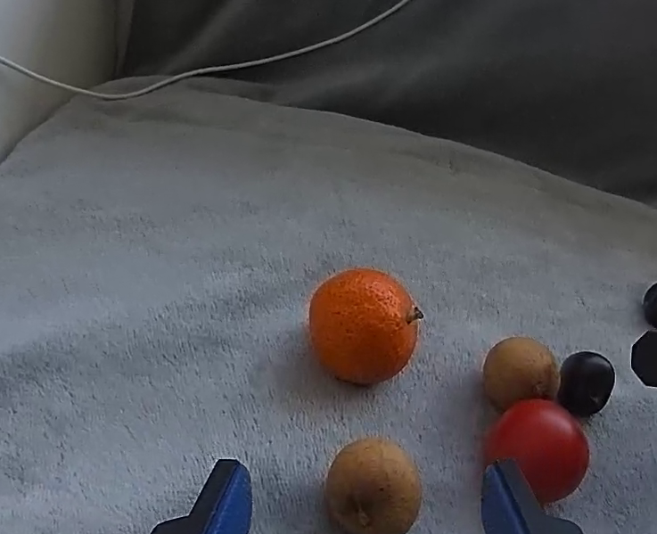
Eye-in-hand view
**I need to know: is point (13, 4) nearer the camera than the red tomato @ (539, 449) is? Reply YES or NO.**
NO.

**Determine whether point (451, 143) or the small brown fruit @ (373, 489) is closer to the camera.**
The small brown fruit @ (373, 489) is closest.

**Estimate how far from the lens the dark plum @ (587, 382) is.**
Estimated at 0.178 m.

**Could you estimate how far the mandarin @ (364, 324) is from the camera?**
It's 0.160 m away.

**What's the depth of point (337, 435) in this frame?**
That's 0.157 m.

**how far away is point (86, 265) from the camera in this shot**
0.192 m from the camera.

